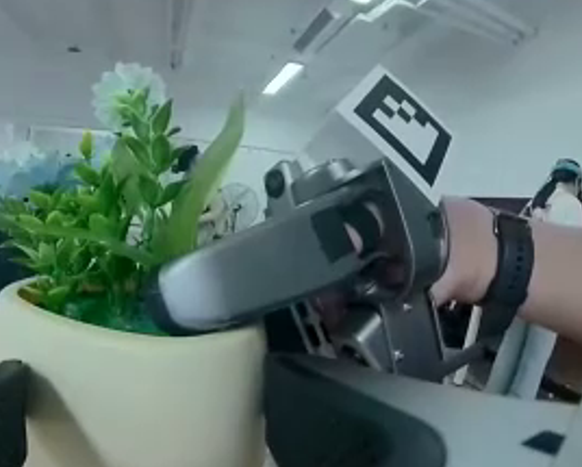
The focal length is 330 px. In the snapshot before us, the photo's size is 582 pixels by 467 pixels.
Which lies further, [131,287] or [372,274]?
[372,274]

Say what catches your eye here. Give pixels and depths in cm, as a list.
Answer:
- pot (131,405): 7.0 cm

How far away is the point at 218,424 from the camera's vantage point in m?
0.08

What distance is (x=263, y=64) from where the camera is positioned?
203.26 inches

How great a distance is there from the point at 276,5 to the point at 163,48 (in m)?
2.15

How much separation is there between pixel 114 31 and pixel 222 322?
541.2 cm

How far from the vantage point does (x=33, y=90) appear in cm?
407.2

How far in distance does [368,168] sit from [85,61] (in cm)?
616.5

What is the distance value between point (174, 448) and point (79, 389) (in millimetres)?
30

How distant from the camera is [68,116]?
14.937 feet

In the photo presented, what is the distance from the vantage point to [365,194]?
0.15 metres

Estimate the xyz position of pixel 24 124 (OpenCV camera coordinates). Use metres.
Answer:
(-4.427, -1.924, 4.164)

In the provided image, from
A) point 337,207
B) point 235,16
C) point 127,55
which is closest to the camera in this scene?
point 337,207

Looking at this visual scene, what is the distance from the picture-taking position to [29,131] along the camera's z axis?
13.988ft

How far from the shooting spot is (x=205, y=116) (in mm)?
5684

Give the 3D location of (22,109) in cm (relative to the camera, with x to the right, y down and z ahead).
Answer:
(-442.4, -219.4, 407.0)

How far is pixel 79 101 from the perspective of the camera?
4573 mm

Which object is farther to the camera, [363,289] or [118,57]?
[118,57]
